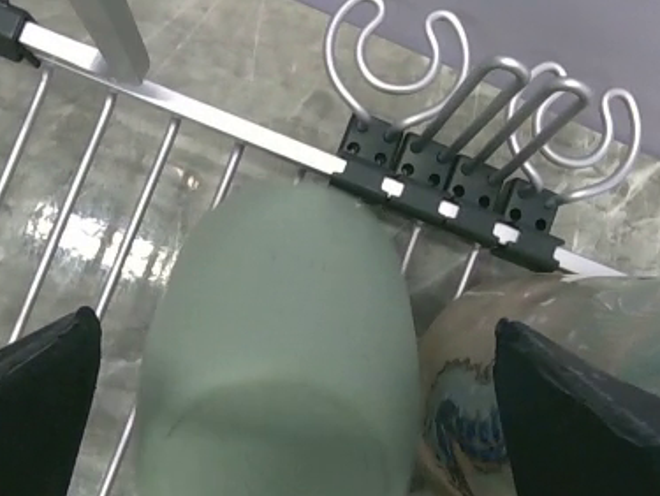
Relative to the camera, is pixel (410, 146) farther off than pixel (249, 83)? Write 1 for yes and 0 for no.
0
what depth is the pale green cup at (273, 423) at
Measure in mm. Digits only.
132
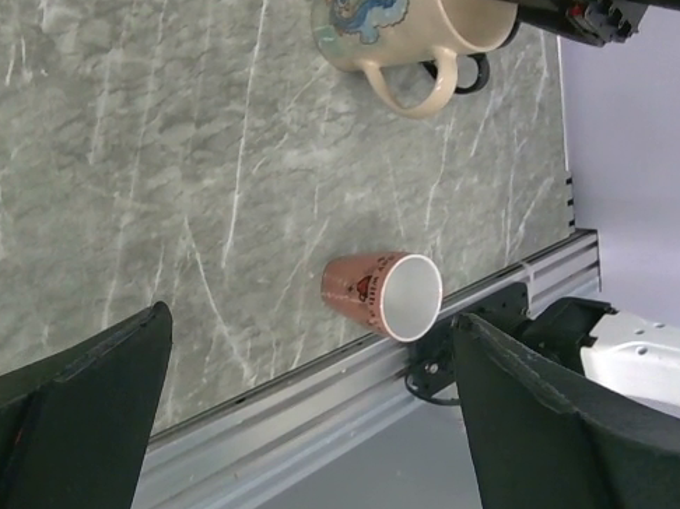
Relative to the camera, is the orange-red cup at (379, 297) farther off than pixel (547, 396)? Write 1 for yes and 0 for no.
1
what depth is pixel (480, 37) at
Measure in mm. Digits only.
381
